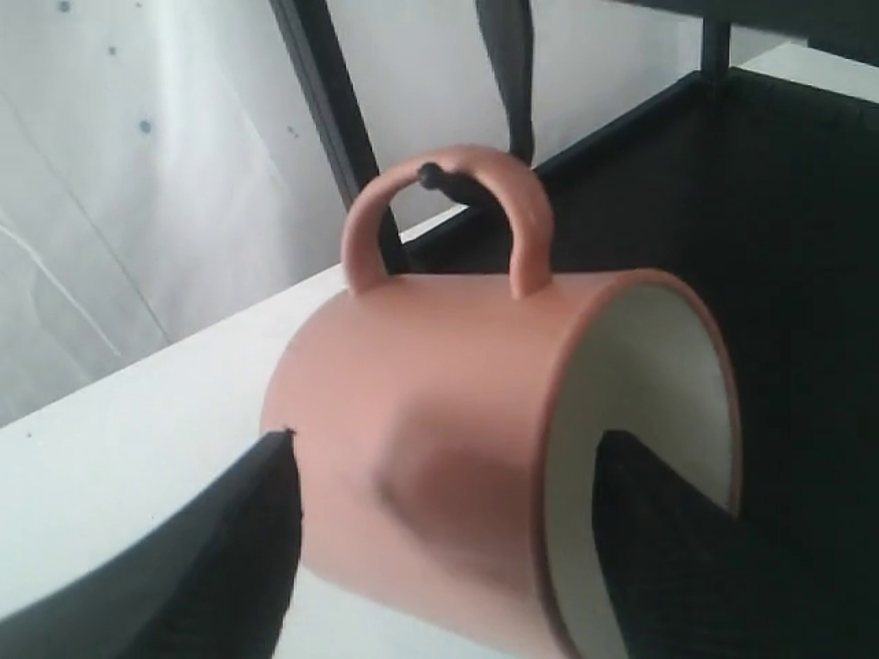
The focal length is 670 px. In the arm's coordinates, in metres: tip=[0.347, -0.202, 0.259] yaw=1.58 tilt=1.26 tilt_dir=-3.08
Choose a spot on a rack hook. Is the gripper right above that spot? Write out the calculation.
Rack hook: at (434, 175)
Spot straight below the gripper: (447, 482)
Gap right in the image ≈ 0.004 m
Gap up in the image ≈ 0.042 m
Image right, in the arm's axes = (cos(yaw), sin(yaw)) = (cos(1.58), sin(1.58)) = (-0.009, 1.000)
Image up, in the arm's axes = (-sin(yaw), cos(yaw)) = (-1.000, -0.009)
Move = gap right * image right + gap up * image up = 0.004 * (-0.009, 1.000) + 0.042 * (-1.000, -0.009) = (-0.042, 0.004) m
Target = tip + move = (0.347, -0.202) + (-0.042, 0.004) = (0.305, -0.198) m
Length of the move = sqrt((-0.042)^2 + 0.004^2) = 0.042 m
Lined up (within 0.02 m)? 0.042 >= 0.02, so no
